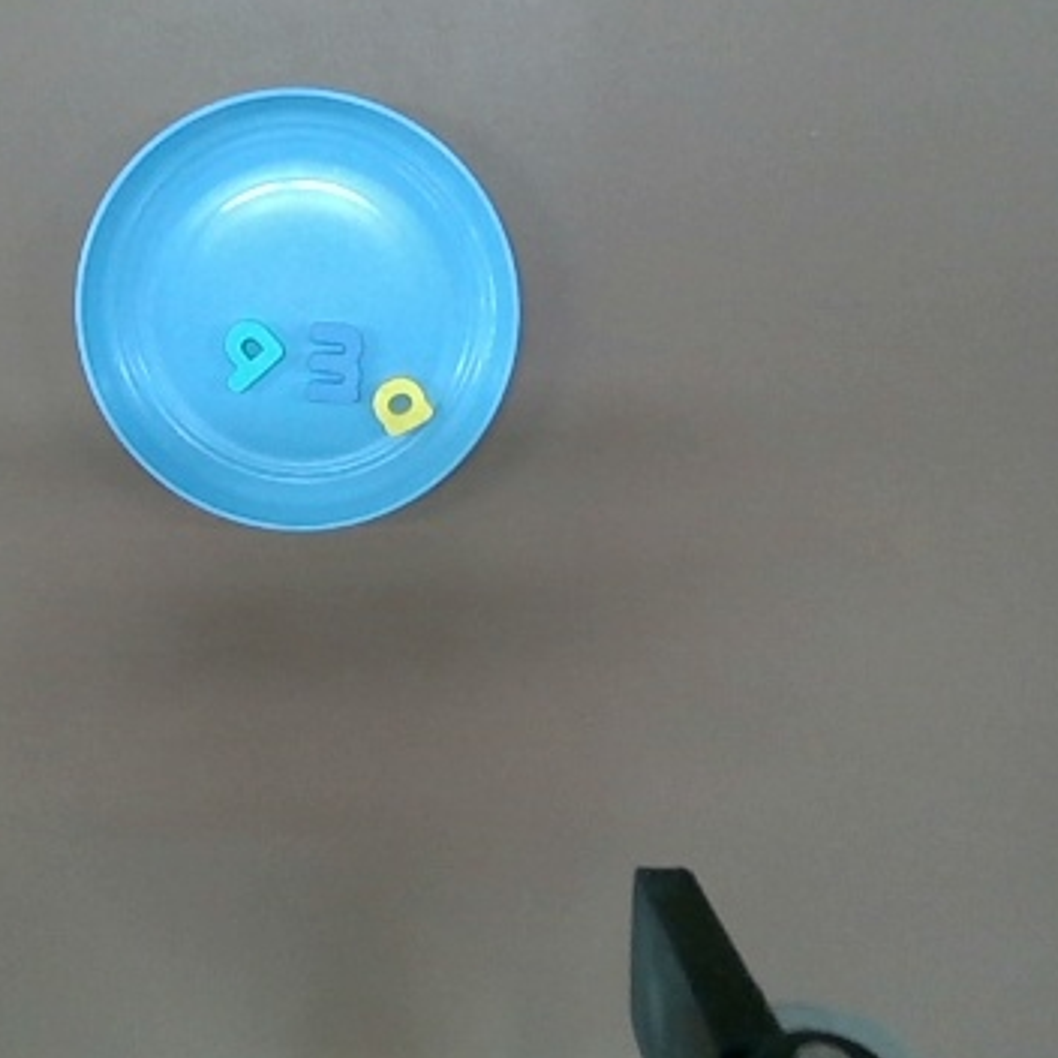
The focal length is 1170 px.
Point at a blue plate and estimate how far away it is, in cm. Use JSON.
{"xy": [293, 275], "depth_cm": 53.4}
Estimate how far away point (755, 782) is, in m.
0.602
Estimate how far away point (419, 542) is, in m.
0.571
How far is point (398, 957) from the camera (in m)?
0.625
